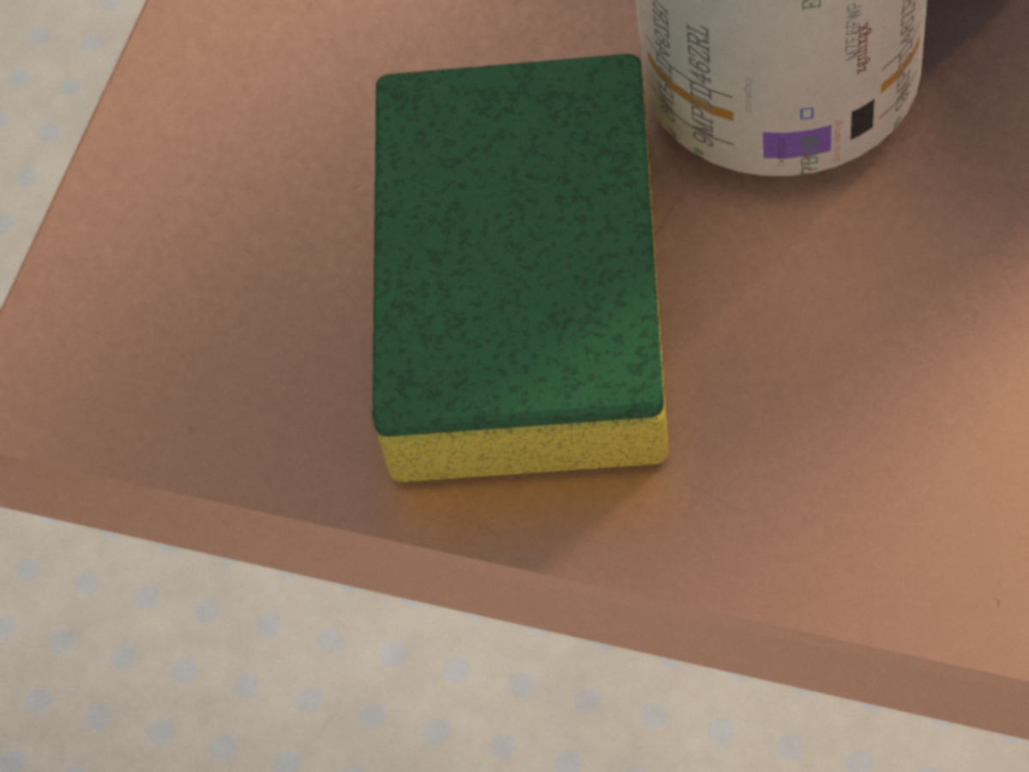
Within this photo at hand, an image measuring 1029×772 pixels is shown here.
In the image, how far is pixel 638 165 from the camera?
0.54 metres

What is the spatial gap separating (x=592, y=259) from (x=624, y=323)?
2.0cm

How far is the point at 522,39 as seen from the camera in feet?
1.96

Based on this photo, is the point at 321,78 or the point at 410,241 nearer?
the point at 410,241

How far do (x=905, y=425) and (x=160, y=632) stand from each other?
1.03 meters

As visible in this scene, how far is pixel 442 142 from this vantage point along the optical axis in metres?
0.55

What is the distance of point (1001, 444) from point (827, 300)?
0.06 metres

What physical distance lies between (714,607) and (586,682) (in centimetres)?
94.8

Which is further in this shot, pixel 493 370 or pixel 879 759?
pixel 879 759

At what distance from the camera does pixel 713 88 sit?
1.757 ft

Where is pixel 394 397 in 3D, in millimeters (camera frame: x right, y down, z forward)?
(-28, 3, 510)

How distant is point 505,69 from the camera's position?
55.5cm

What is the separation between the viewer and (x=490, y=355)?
1.683 feet

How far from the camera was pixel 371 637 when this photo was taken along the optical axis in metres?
1.48

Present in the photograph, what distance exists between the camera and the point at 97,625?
1502 millimetres

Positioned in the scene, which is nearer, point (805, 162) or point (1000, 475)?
point (1000, 475)

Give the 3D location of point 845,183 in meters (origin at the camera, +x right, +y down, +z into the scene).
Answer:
(0.083, -0.051, 0.562)

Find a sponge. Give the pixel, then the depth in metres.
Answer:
[515,271], 0.524 metres
